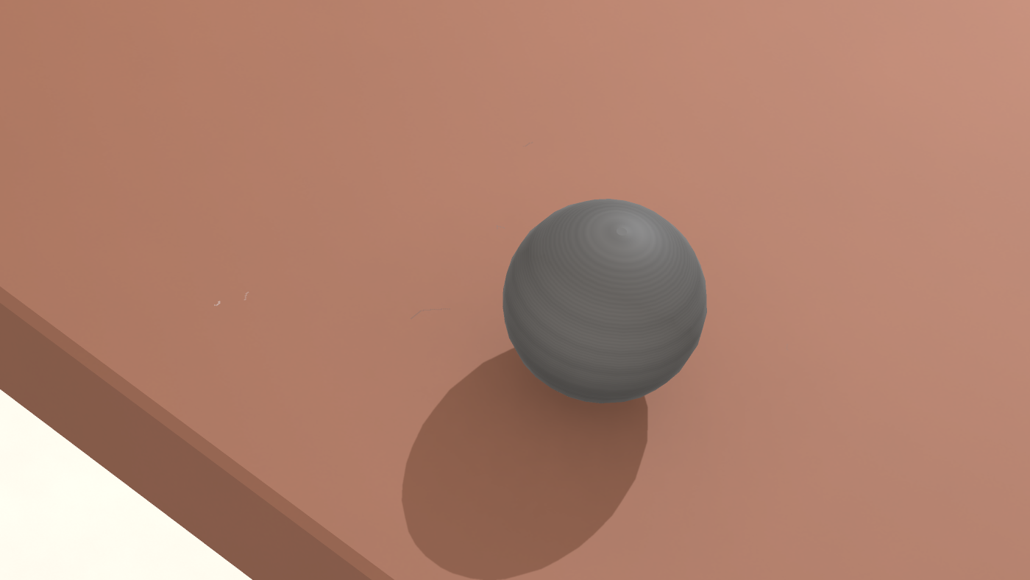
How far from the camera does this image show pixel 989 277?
0.983 m

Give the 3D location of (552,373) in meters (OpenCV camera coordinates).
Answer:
(0.008, 0.017, 0.921)

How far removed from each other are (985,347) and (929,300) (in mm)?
17

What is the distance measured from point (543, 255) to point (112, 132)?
113 mm

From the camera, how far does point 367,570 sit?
90.2 cm

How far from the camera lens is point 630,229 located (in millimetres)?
916

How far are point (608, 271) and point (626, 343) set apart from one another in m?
0.015

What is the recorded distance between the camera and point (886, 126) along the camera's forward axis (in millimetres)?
1010

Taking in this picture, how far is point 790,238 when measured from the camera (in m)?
0.982

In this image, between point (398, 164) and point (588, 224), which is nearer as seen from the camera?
point (588, 224)

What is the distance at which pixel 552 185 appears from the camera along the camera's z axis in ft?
3.221

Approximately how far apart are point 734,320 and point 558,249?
0.063 meters

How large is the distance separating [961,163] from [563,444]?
13.2 centimetres

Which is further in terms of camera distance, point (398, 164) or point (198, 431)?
point (398, 164)

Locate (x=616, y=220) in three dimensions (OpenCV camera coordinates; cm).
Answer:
(2.1, -1.4, 91.8)

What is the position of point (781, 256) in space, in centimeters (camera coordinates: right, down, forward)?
(5.9, -0.7, 97.8)

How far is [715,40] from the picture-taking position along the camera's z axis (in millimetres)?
1021

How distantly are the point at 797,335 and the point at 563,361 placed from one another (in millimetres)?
69

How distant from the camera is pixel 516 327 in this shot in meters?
0.922

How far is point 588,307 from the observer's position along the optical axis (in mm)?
910
